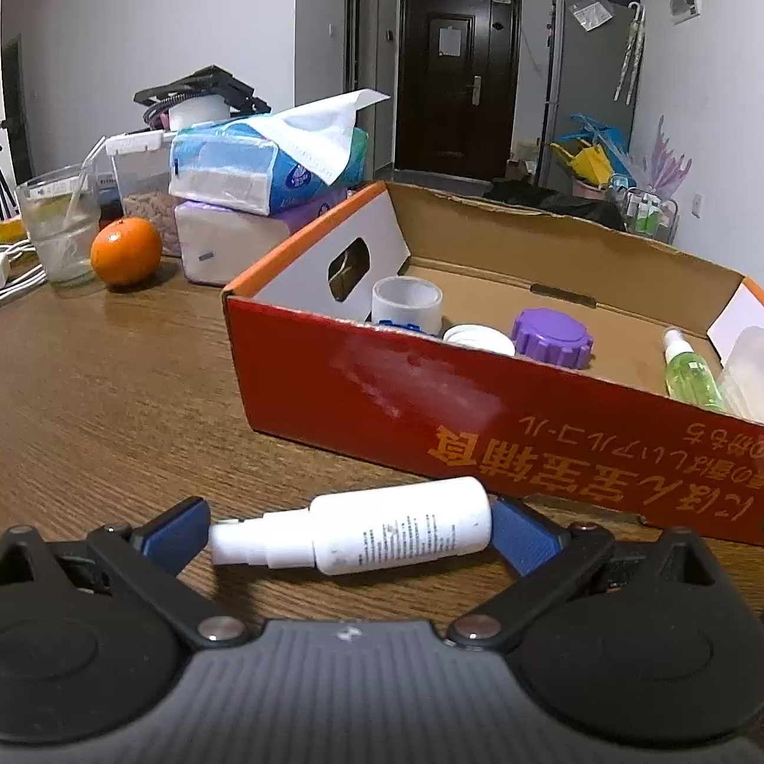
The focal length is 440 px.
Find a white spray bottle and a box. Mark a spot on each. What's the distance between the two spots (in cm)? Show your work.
White spray bottle: pixel (383, 526), depth ≈ 13.4 cm
Box: pixel (471, 412), depth ≈ 15.4 cm
Gap across the image ≈ 4.8 cm
Depth gap = 15.4 − 13.4 = 2.0 cm
Distance = √(gap across the image² + depth gap²) = √(4.8² + 2.0²) = 5.2 cm
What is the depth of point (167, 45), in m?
2.000
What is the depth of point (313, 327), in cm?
15.5
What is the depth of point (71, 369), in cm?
24.8
